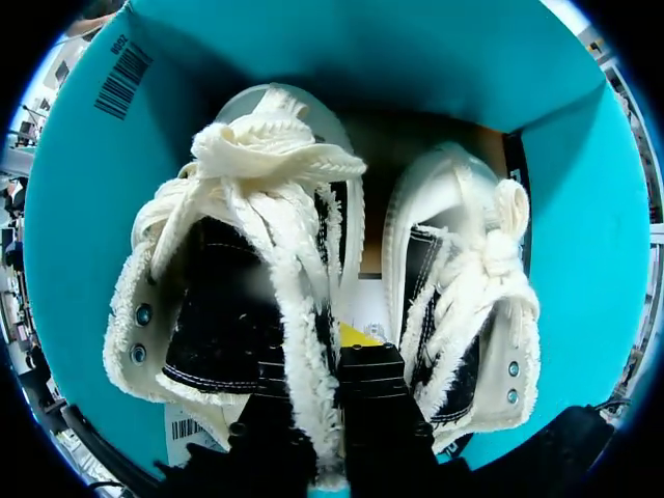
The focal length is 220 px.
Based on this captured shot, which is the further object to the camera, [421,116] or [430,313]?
[421,116]

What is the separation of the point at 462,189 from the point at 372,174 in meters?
0.08

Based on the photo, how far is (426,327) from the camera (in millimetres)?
95

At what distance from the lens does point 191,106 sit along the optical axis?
9.4 cm

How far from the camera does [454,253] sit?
96mm

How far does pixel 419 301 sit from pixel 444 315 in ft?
0.07

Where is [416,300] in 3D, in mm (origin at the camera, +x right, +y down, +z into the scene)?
(45, 29, 110)

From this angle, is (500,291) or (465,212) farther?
(465,212)

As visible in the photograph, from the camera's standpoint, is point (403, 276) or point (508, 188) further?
point (403, 276)

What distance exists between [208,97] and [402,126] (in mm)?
153

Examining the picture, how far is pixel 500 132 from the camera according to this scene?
148 millimetres

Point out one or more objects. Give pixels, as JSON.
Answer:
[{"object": "shoe", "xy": [239, 281]}]

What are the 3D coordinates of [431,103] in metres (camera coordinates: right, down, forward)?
(0.077, -0.113, 0.133)

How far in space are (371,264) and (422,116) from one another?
0.446 feet

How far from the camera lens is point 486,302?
0.256 feet

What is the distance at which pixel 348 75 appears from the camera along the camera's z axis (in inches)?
4.40

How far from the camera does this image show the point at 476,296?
8.0cm

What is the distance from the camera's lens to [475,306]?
0.08 metres
